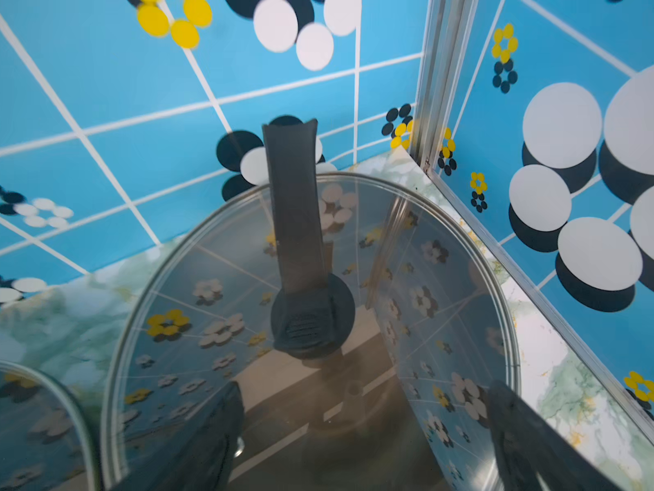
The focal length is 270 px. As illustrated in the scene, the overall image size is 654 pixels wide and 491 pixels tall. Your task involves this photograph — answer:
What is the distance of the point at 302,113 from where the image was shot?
35.6cm

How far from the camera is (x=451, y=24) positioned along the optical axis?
1.025 feet

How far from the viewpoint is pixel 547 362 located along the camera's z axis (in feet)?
0.887

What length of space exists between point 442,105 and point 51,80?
1.411ft

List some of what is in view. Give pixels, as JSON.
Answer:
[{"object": "pot lid", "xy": [202, 297]}]

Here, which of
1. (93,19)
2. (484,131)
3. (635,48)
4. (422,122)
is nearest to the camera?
(635,48)

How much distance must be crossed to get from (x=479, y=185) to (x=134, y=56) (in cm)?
42.9

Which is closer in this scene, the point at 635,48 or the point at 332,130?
the point at 635,48

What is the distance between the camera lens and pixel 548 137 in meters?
0.271

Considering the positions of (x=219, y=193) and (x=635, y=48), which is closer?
(x=635, y=48)

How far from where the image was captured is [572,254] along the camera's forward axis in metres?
0.289

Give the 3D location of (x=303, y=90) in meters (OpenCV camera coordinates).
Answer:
(-0.026, -0.176, 0.336)

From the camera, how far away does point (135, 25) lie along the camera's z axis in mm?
245

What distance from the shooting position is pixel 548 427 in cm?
6.4

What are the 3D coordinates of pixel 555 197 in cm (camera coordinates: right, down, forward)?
(26.3, -5.1, 28.7)

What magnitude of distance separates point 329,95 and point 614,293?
0.389 meters

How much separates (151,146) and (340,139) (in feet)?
0.770

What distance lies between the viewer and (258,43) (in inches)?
11.23
